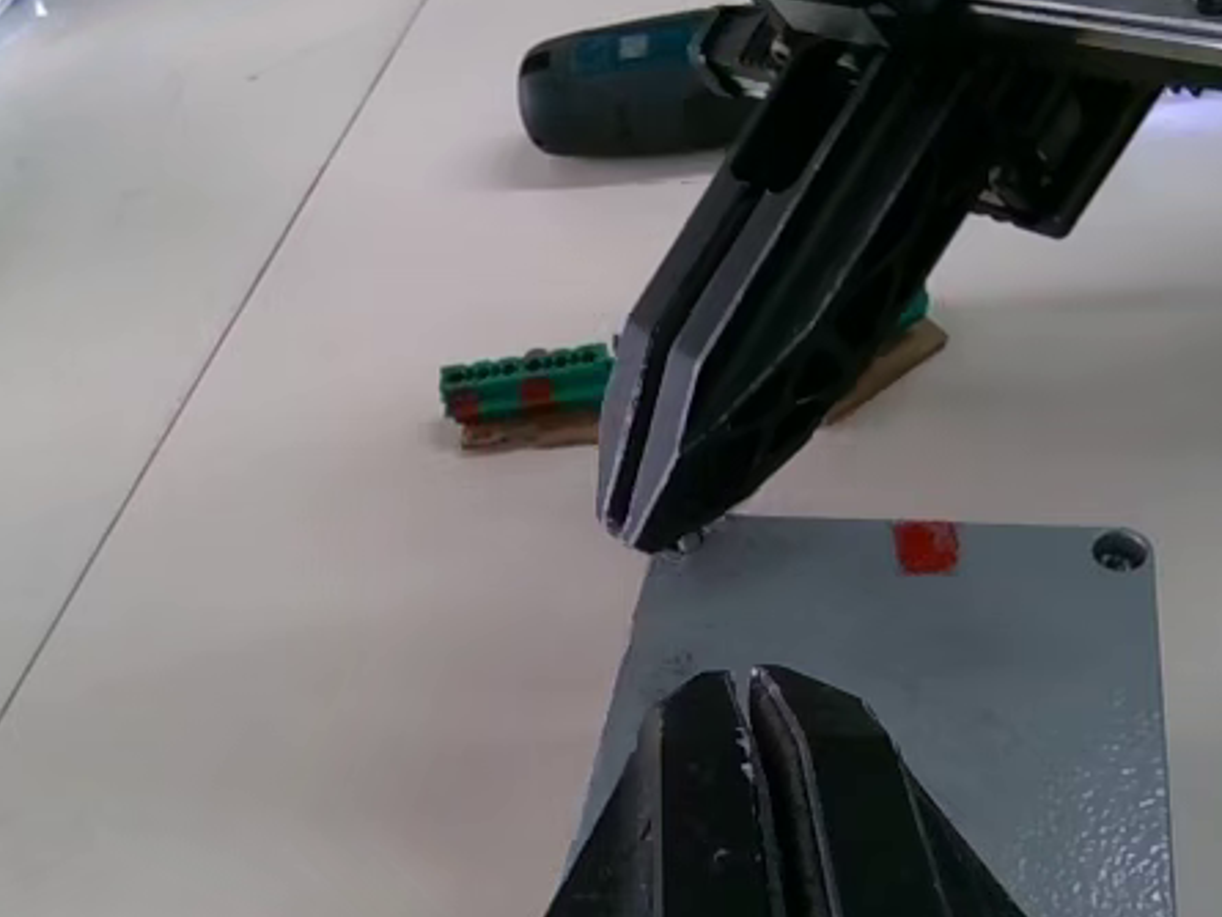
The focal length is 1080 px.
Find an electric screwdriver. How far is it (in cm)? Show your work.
Position in the image: (613, 94)
Opposite edges: (639, 20), (659, 155)
Apparent span = √((659 − 639)² + (155 − 20)²) = 136 px
Actual span ≈ 3.9 cm
Depth = focal length × actual span / apparent span = 1080 × 3.9 / 136 = 31.0 cm
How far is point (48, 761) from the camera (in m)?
0.248
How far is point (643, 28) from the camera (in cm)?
31.9
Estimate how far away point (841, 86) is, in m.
0.162
